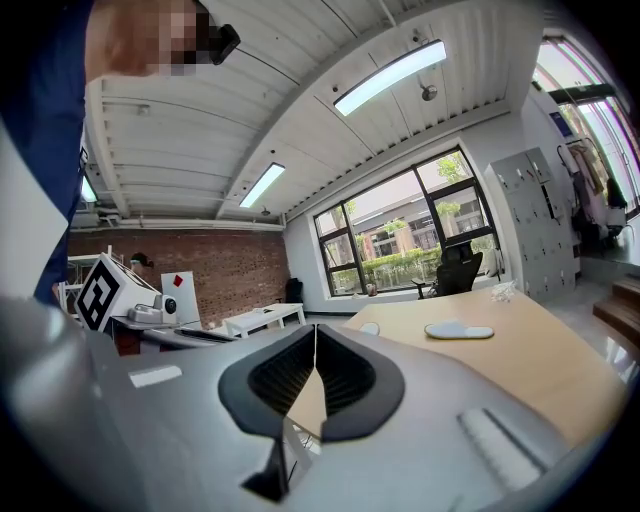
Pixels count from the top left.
Checking: how far is pixel column 191, row 320 from my camera right now? (in feet) Number only.

5.8

Is pixel column 427, row 179 more than 20 ft from where the picture was taken?

No

From where this photo was taken, how far away is pixel column 231, row 260? (in feet) Number only.

10.1

How far from the camera would you say pixel column 235, row 281 is? (in feet) Number only.

9.9

Tell which is farther away: pixel column 406, row 307 or pixel column 436, row 335.

pixel column 406, row 307

From the camera, how far is pixel column 414, row 164? (in feet) Number only.

7.2

Measure the straight-line distance from pixel column 427, row 179 to pixel column 231, row 260. (in feet) Number only.

13.9

Estimate, in the real 3D scene, the distance from pixel column 414, row 164 to pixel column 406, row 307. (in feet) Number only.

8.6

